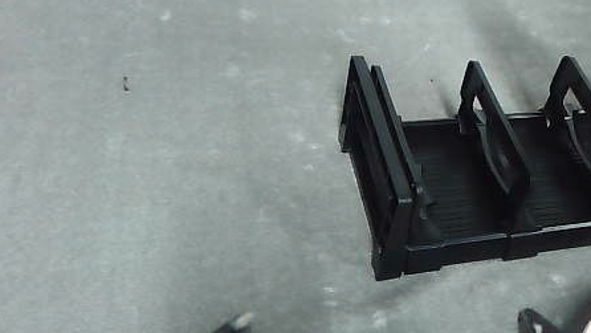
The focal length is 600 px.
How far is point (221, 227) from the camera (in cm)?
37.4
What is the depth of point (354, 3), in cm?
54.4
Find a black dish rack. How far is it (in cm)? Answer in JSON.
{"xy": [486, 182], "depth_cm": 41.5}
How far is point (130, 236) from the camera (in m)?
0.36
